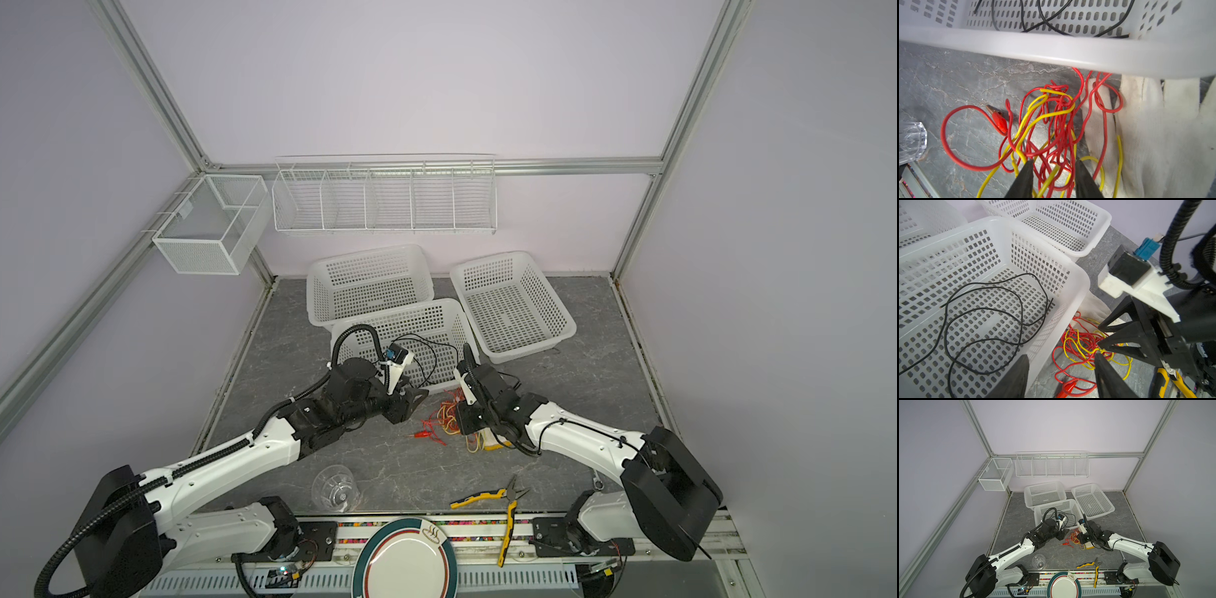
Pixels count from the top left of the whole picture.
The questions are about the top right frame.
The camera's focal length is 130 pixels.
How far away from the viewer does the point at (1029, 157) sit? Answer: roughly 10.9 cm
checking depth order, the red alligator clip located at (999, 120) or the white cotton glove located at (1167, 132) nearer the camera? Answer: the white cotton glove
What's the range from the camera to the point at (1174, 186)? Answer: roughly 12.1 cm
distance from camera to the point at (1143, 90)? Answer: roughly 12.5 cm
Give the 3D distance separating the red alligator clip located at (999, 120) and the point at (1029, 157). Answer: roughly 9.1 cm
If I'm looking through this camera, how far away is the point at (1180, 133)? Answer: roughly 12.2 cm
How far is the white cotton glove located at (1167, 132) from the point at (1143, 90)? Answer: roughly 4.0 cm
